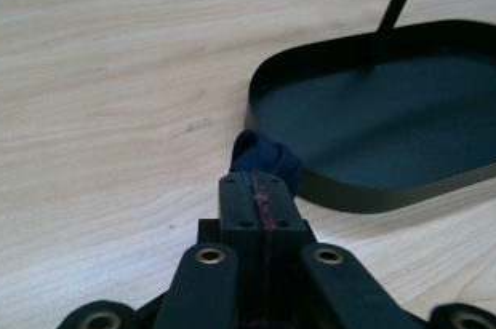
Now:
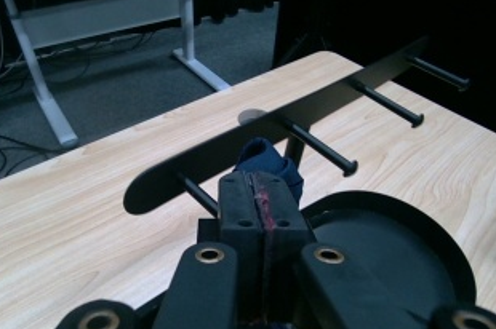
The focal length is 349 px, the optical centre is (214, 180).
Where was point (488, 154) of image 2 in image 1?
out of view
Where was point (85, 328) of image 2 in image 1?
on the gripper
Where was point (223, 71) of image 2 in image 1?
hidden
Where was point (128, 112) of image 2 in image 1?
hidden
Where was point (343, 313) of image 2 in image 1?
on the gripper
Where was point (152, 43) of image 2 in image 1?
out of view
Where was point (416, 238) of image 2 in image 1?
out of view
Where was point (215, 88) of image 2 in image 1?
hidden
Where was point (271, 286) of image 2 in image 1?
on the gripper
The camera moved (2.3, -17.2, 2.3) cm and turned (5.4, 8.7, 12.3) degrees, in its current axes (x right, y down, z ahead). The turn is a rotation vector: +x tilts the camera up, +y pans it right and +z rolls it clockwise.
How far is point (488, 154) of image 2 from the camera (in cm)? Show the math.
In image 1: out of view, so can't triangulate
Estimated depth ≈ 44.1 cm
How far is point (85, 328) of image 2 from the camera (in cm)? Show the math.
In image 1: it moves with the camera, so can't triangulate
Estimated depth ≈ 5.5 cm
